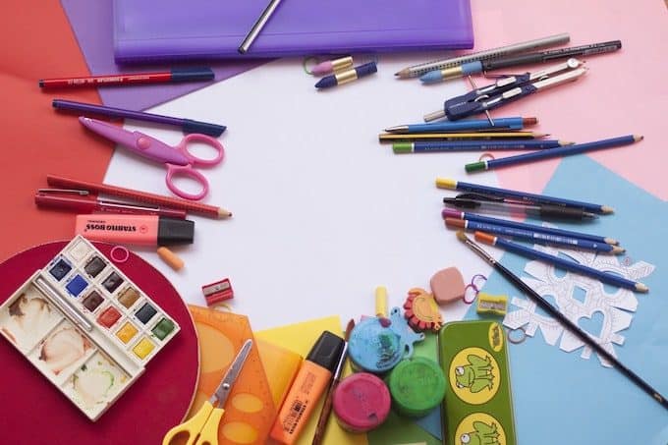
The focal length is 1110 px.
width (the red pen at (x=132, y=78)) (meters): 0.009
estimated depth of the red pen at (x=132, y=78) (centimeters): 105.6
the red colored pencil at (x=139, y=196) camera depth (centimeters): 101.8
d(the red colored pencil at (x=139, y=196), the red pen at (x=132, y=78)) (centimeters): 12.1
